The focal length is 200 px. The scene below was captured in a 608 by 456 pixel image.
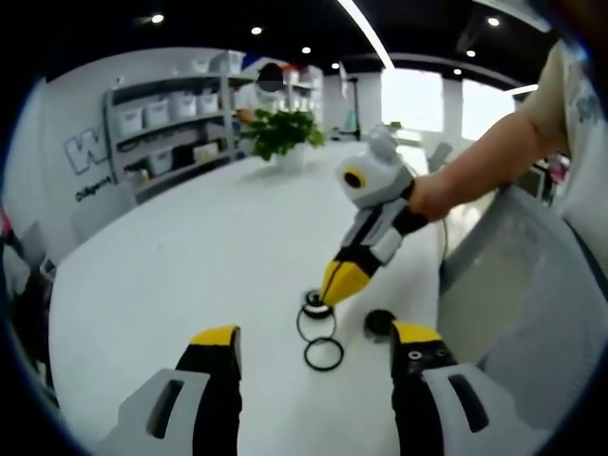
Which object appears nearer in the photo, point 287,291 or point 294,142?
point 287,291

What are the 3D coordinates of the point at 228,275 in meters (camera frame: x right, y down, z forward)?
(-0.141, 0.073, 0.321)

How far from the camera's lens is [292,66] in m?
3.07

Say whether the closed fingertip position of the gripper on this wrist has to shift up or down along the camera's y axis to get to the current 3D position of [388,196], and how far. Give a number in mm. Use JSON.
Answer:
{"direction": "up", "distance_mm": 100}

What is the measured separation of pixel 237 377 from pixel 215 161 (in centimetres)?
296.0

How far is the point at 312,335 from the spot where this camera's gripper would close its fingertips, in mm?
127

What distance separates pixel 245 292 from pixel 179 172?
6.782 ft

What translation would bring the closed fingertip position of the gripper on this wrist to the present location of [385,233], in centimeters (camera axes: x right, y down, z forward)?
(6.8, -5.9, 7.0)

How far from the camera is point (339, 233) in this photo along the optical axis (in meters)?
0.42

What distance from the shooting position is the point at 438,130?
3831mm

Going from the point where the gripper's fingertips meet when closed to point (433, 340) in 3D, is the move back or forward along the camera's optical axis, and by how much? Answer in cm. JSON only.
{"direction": "back", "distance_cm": 4.0}

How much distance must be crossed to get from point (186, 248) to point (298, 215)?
0.28m

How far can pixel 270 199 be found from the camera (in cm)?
60.8

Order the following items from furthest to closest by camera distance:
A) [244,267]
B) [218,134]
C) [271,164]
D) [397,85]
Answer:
[397,85], [218,134], [271,164], [244,267]

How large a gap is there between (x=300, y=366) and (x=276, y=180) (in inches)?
27.12

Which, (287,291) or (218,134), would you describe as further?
(218,134)

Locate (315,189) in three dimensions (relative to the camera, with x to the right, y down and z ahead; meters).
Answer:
(0.016, -0.143, 0.646)

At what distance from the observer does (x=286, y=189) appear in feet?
2.20

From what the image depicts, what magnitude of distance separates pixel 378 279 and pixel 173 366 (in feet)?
1.06

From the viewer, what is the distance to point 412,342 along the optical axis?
8.0 centimetres

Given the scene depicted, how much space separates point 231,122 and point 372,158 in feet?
8.25

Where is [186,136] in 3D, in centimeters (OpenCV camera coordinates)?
(-164.1, -128.3, 207.4)

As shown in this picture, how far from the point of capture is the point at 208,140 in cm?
237.5

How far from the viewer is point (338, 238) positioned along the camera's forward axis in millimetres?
397

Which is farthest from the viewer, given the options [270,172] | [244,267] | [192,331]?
[270,172]

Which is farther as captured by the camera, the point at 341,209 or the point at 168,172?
the point at 168,172

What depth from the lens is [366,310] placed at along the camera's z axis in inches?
9.84
